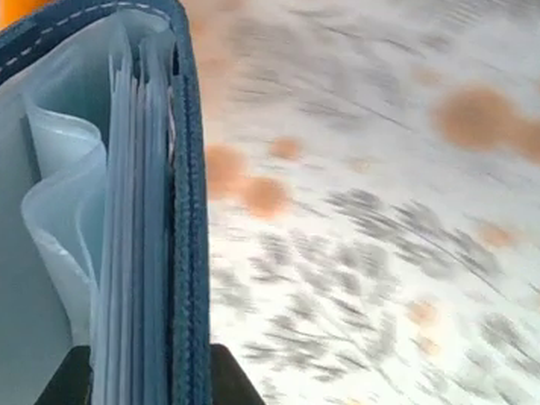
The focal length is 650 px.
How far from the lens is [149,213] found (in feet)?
0.247

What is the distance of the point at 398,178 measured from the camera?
1.433ft

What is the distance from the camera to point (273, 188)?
0.445m

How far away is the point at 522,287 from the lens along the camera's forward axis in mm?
403

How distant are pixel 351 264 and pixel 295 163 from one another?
3.06 inches

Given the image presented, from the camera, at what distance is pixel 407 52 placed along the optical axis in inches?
18.44

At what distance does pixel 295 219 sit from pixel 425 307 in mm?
93

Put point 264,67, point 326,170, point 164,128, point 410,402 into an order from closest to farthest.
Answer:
point 164,128, point 410,402, point 326,170, point 264,67

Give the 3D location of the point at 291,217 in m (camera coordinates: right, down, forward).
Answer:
(0.012, 0.009, 0.437)

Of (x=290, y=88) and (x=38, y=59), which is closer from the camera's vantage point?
(x=38, y=59)

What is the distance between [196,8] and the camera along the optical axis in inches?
20.11

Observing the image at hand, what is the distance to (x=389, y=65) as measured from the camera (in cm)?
46.7

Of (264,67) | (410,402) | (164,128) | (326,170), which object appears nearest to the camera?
(164,128)

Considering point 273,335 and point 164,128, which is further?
point 273,335

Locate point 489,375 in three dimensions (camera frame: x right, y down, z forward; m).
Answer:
(0.115, 0.092, 0.389)

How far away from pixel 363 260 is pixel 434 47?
158mm

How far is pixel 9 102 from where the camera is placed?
0.096m

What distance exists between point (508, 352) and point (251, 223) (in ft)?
0.533

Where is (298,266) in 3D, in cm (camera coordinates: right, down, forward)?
(1.5, 3.9, 42.5)

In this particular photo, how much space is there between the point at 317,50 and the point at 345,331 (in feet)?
0.654

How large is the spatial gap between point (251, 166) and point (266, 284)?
0.083 m

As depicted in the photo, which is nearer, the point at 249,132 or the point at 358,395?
the point at 358,395

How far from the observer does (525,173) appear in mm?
427
